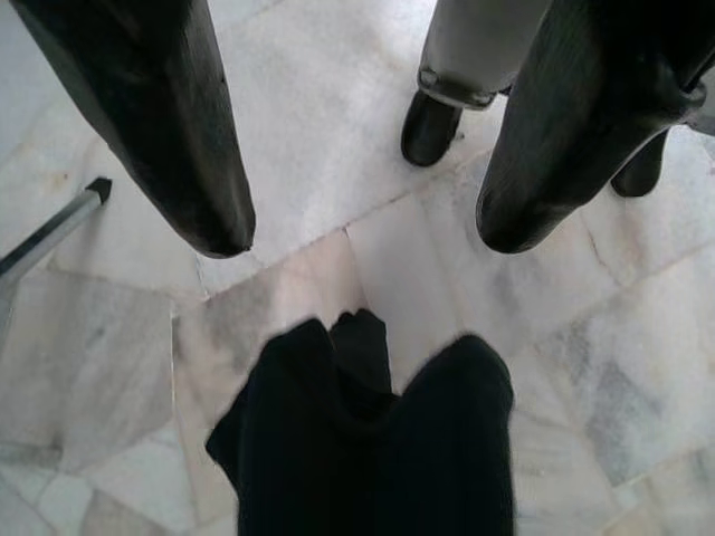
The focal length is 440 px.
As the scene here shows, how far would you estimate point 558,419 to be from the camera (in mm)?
657

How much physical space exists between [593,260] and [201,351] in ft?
1.928

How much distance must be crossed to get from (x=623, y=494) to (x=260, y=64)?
2.708ft

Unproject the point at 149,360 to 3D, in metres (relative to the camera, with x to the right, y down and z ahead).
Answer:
(-0.318, 0.131, 0.671)

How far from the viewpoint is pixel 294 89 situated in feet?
2.059

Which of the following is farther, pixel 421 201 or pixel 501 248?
pixel 421 201

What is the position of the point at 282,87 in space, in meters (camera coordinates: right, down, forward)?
(-0.109, -0.262, 0.628)

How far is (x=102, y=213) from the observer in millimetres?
657

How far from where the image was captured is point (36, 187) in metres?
0.657

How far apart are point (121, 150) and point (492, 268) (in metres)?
0.619

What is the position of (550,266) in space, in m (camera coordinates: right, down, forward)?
(0.273, -0.010, 0.638)

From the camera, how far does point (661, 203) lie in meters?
0.632

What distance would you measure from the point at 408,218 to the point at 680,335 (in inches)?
17.00

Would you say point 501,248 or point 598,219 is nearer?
point 501,248

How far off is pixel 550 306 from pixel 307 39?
0.511 metres

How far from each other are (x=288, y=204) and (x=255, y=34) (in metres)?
0.242

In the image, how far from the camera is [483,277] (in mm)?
641

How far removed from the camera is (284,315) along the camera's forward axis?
0.657 metres

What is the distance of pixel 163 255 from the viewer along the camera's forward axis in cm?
65.9

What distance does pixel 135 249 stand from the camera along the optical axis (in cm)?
66.0
